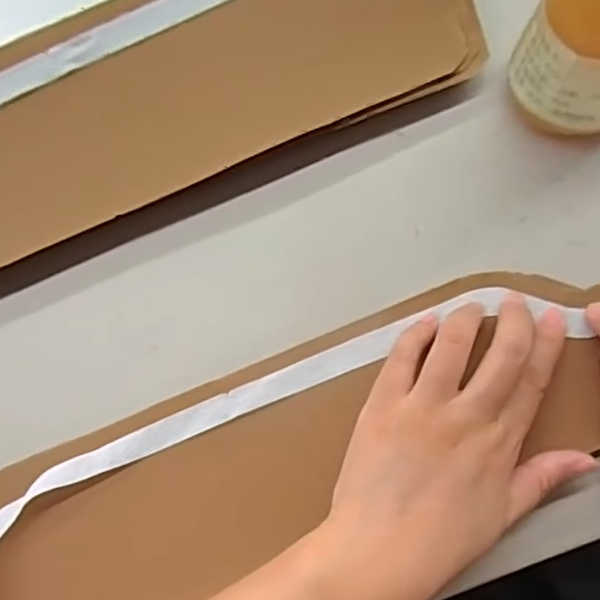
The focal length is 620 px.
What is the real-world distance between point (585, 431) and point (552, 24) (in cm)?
19.1

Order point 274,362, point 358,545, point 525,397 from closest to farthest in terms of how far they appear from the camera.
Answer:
point 358,545 → point 525,397 → point 274,362

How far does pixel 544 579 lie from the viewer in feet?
1.39

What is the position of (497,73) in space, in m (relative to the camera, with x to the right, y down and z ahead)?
(0.105, -0.115, 0.366)

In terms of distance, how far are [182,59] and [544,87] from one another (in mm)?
191

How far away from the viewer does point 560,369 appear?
1.048 feet

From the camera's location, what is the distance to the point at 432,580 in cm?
25.4

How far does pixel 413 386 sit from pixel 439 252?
92mm

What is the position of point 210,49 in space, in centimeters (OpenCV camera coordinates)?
(-5.0, -13.2, 37.0)

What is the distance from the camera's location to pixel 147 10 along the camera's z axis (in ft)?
1.22

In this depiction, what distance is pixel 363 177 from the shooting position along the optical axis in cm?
35.5

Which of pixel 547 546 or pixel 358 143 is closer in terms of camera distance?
pixel 547 546

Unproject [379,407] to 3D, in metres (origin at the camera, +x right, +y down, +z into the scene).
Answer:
(0.037, 0.053, 0.288)

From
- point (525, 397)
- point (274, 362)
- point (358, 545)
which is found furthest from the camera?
point (274, 362)

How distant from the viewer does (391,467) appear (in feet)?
0.89

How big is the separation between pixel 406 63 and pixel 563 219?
0.12 meters

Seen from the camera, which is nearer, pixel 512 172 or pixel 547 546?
pixel 547 546

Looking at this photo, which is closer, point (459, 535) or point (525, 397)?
point (459, 535)

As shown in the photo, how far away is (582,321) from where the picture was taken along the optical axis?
32.4 centimetres

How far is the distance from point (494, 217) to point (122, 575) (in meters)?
0.28

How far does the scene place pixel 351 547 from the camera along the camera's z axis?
0.26 meters

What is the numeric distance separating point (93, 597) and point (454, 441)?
20.4 cm

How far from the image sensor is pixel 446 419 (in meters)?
0.28
